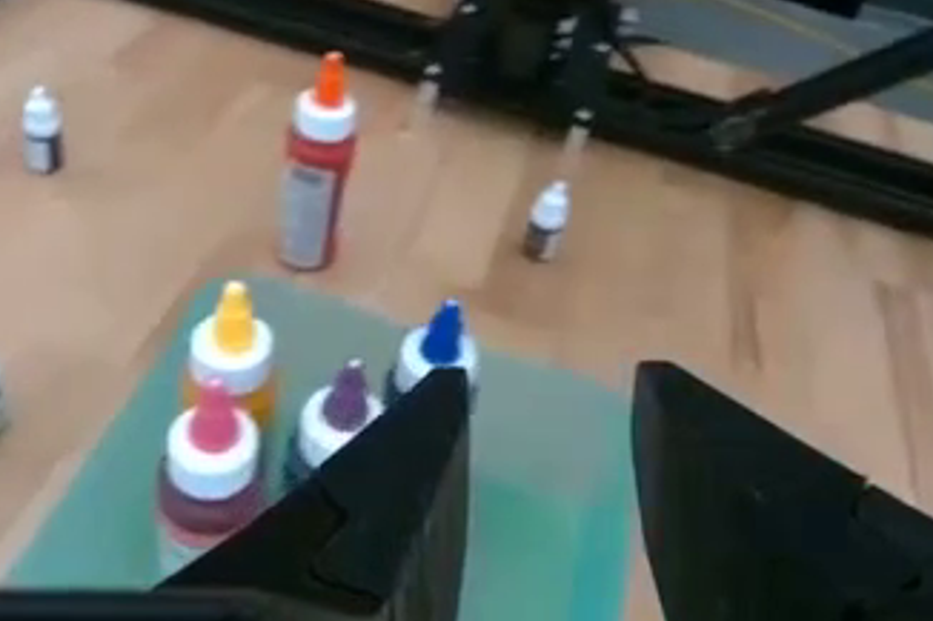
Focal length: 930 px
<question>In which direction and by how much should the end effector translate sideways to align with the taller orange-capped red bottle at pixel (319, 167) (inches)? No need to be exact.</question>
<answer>3 inches left</answer>
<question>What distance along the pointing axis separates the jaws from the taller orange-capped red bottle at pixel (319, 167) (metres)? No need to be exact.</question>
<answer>0.34 metres</answer>
